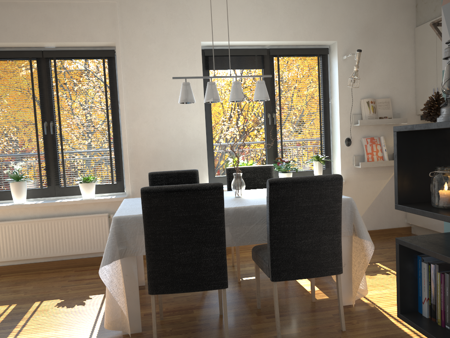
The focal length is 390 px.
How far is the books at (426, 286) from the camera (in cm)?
141.3
